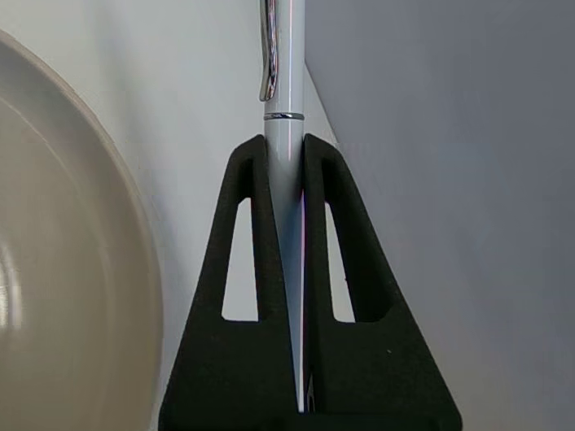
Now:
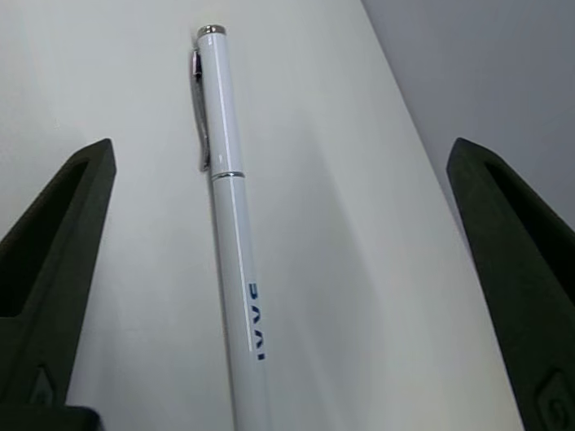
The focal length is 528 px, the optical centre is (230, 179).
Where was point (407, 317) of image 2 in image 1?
hidden
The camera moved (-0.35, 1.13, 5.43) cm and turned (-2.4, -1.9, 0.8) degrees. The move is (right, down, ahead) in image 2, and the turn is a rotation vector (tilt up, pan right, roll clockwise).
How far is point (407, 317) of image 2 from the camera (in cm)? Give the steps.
Same point in image 1: hidden, so can't triangulate
Depth by eye ≈ 17.7 cm
